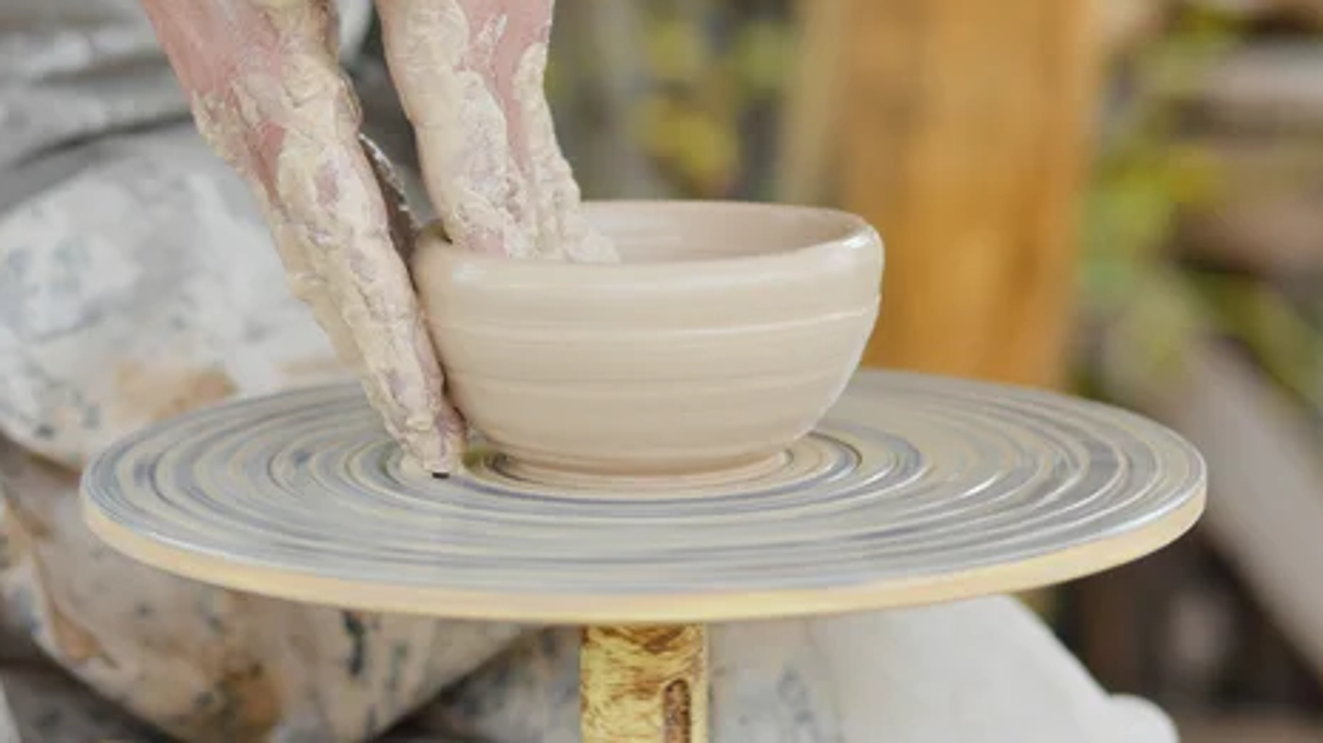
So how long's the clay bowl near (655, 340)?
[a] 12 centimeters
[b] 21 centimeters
a
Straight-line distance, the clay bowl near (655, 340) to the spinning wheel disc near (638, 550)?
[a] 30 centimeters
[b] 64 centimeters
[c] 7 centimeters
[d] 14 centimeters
c
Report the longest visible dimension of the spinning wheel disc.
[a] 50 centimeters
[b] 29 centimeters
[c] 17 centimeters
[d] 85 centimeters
b
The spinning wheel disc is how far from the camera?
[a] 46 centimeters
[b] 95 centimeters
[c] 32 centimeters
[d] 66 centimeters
b
